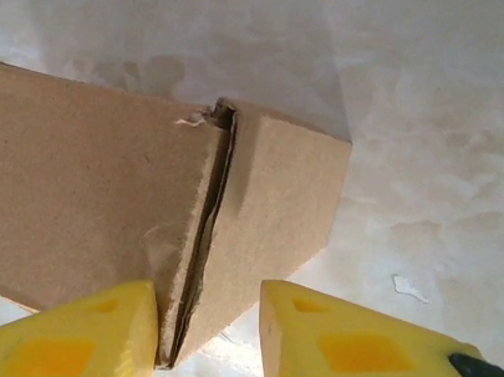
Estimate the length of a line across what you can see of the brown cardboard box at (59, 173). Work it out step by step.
Physical size ≈ 5.4 cm
Endpoints: (32, 307), (78, 83)
Size in pixels = √((78 − 32)² + (307 − 83)²) = 229 px
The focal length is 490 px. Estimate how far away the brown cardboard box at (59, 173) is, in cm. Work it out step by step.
Depth = focal length × physical size ÷ size in pixels = 490 × 5.4 ÷ 229 = 11.6 cm
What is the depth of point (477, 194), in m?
0.20
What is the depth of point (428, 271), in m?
0.21
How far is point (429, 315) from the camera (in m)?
0.21
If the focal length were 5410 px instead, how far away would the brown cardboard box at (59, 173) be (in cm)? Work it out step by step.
Depth = focal length × physical size ÷ size in pixels = 5410 × 5.4 ÷ 229 = 127.6 cm
